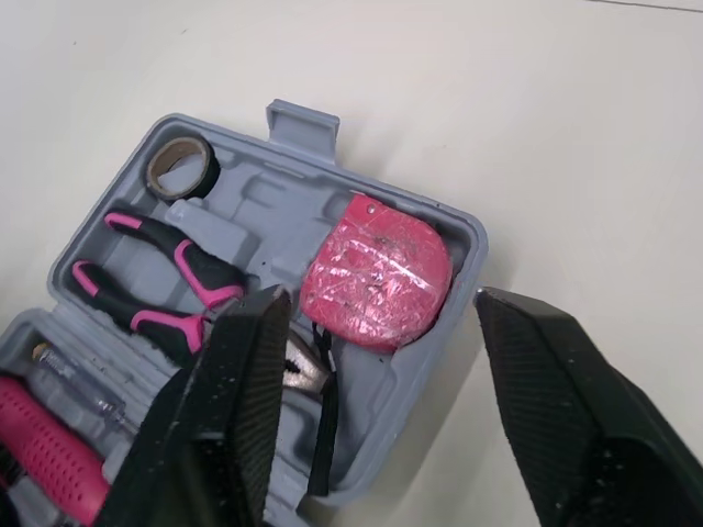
Which one is less deep in the scene, point [234, 233] or the pink tape measure at pixel [379, 273]? Answer: the pink tape measure at pixel [379, 273]
I need the actual distance from the pink tape measure at pixel [379, 273] to point [348, 322], not the on-screen one. I need it in centimetres. Answer: ~2.1 cm
What is the Euclidean distance between point [454, 422] and point [69, 349] (centimetres)? Answer: ~17.2 cm
Which is closer to the camera if you compare point [311, 184] and point [454, 422]? Answer: point [454, 422]
How far does the camera sit from point [69, 349] (centimetres)? Answer: ~19.5 cm
Please give distance of point [114, 225] from point [311, 184]. I need it in centimetres. Answer: ~10.7 cm
How far back from the lens is point [416, 458] (centimetres)? Answer: ~15.3 cm
From where this photo was taken, how far away is point [348, 322] (centimetres)? Answer: ~16.0 cm
